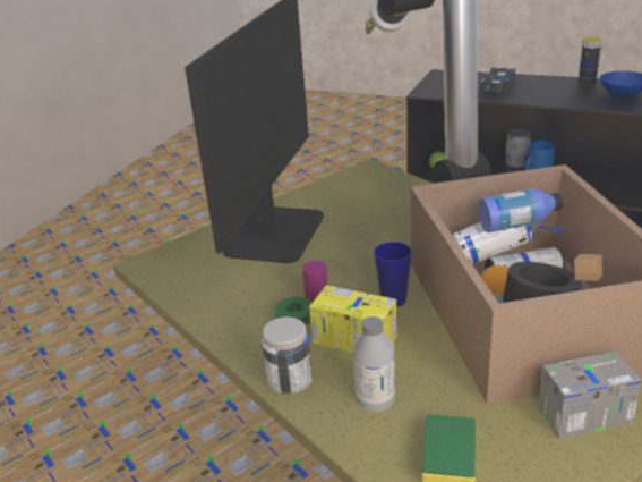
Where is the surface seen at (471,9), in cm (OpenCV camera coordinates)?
(27.0, -41.3, 127.9)

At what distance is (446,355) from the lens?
115.1 cm

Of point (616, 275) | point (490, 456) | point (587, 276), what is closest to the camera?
point (490, 456)

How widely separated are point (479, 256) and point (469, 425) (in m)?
0.39

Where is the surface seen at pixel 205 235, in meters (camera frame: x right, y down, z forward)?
(-0.254, -0.012, 1.554)

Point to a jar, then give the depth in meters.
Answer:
[287,355], 1.052 meters

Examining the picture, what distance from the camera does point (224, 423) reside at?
87.05 inches

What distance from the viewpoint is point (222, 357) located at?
1.19 meters

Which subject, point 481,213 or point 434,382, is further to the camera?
point 481,213

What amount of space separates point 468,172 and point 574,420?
0.58m

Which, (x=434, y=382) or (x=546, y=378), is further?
(x=434, y=382)

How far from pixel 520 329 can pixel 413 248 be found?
391 millimetres

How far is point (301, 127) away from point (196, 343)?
2.021 ft

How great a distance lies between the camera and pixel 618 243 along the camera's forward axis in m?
1.17

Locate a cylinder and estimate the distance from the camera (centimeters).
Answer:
(314, 278), 126.8 centimeters

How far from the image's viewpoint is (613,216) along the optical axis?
1.17m

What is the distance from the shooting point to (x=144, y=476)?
2046 millimetres

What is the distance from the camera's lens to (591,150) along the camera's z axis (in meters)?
2.29

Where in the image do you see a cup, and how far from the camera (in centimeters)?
(393, 270), 122.5 centimeters

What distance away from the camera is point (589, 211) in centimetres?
124.8

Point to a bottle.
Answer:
(374, 366)
